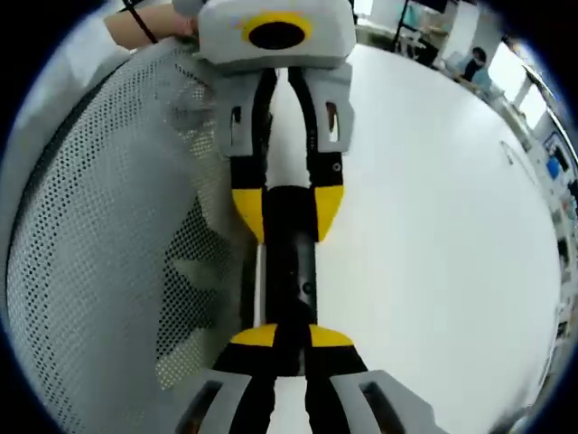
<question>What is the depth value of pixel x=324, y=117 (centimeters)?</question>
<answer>9.6 centimeters</answer>
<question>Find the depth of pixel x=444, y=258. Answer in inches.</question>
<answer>5.9 inches</answer>
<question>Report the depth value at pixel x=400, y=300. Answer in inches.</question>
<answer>5.5 inches</answer>
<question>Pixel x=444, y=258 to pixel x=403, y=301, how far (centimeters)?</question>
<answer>7.0 centimeters</answer>
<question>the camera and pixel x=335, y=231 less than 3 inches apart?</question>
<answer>no</answer>
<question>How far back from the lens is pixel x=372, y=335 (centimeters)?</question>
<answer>13.0 centimeters</answer>
